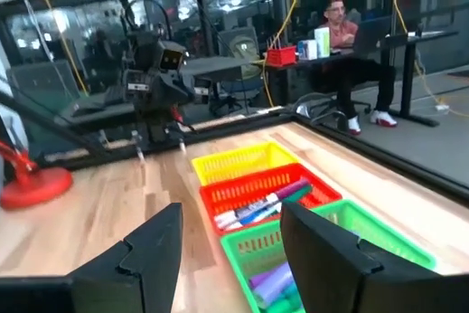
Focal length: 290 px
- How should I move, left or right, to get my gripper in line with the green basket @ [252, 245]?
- Right.
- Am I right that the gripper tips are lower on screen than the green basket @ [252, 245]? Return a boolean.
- False.
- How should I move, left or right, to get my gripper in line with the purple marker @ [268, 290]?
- Right.
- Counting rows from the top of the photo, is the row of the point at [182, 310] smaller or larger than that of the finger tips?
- Larger.
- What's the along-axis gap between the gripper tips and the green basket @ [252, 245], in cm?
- About 16.3 centimetres.
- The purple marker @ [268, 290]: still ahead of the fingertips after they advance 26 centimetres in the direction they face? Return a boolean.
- False
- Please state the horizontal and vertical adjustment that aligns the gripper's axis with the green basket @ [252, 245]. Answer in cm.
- Right by 3.8 centimetres / down by 13.5 centimetres.
